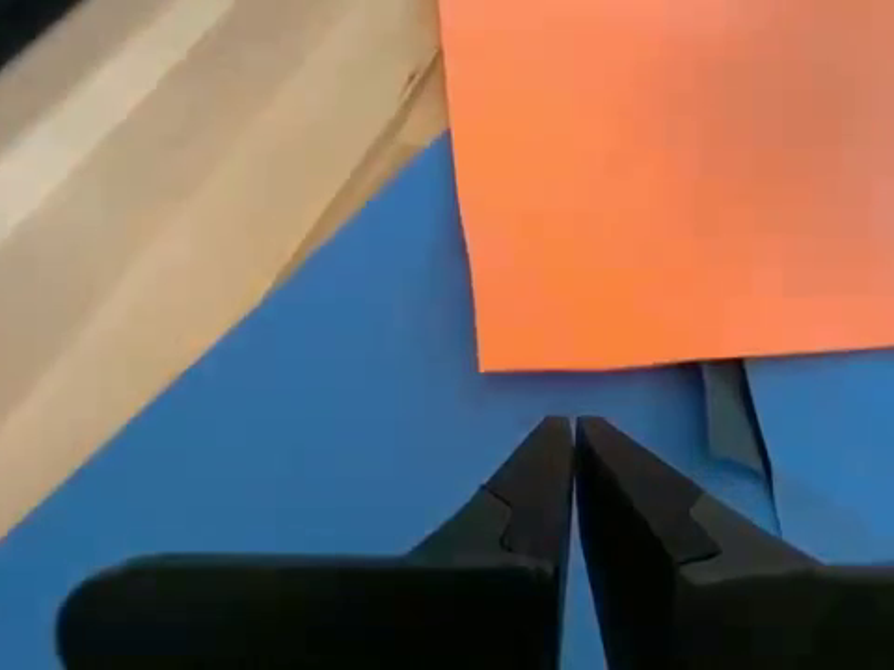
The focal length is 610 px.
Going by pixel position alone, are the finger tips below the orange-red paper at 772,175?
Yes.
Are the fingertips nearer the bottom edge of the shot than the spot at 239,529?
No.
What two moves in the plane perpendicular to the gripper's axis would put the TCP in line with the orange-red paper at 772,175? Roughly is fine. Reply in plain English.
Move the gripper 88 mm to the right and 36 mm up.
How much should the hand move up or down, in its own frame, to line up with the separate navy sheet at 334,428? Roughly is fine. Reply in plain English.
The up/down move of the end effector in its own frame that lines it up with the separate navy sheet at 334,428 is 32 mm down.
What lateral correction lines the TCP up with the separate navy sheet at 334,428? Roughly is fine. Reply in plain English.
66 mm to the left, more or less.
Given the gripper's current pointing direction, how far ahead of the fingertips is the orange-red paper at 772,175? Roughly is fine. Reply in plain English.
Close to 147 mm.
